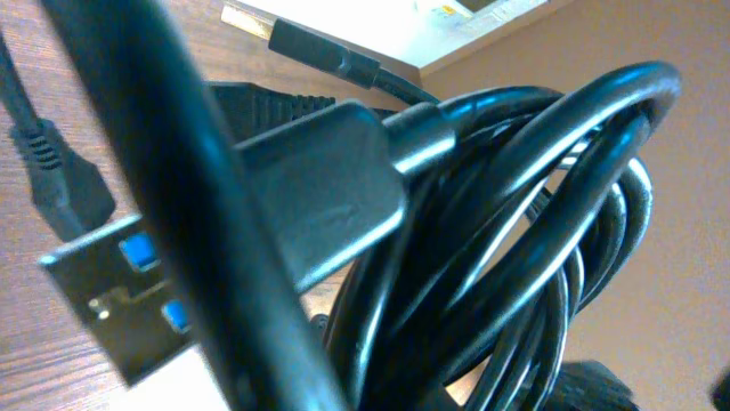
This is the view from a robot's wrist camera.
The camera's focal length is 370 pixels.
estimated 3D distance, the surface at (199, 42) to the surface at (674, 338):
84 cm
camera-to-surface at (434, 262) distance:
8 cm
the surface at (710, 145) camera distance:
56 cm
